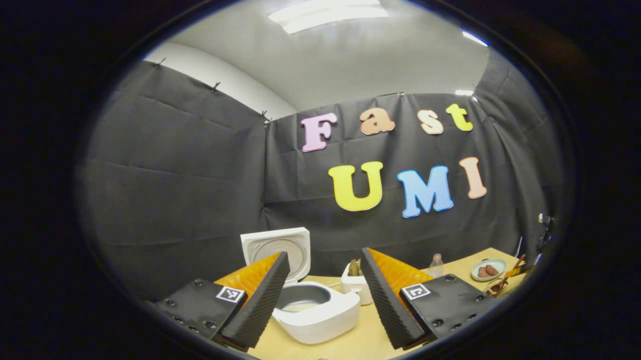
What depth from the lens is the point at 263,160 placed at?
1351mm

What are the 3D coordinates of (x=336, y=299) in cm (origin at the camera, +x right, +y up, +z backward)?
(4.6, -42.2, -37.5)

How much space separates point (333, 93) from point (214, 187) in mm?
2739

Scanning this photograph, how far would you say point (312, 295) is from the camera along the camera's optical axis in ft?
1.544

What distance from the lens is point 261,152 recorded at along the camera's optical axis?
4.414ft

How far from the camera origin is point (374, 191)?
3.047 feet

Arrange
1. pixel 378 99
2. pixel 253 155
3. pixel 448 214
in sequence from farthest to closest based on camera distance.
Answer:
1. pixel 253 155
2. pixel 378 99
3. pixel 448 214

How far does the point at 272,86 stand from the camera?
243.0cm

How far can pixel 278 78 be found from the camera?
2.225 meters

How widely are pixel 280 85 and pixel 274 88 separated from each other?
161mm

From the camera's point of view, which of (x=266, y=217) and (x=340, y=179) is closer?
(x=340, y=179)

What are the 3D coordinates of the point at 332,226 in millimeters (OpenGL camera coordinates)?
(71, -318, -972)

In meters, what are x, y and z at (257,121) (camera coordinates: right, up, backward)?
(-0.619, 0.664, -1.348)

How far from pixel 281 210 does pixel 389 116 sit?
3.612 feet

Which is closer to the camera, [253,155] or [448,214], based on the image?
[448,214]

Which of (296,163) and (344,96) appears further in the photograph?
(344,96)

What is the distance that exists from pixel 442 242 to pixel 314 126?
4.371 ft

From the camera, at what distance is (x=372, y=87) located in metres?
2.203

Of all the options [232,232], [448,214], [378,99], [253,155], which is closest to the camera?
[448,214]

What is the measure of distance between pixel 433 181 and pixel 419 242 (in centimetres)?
41.6

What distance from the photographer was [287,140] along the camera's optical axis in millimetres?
1292

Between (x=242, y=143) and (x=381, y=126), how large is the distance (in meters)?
1.066

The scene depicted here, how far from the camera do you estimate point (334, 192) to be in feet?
3.339
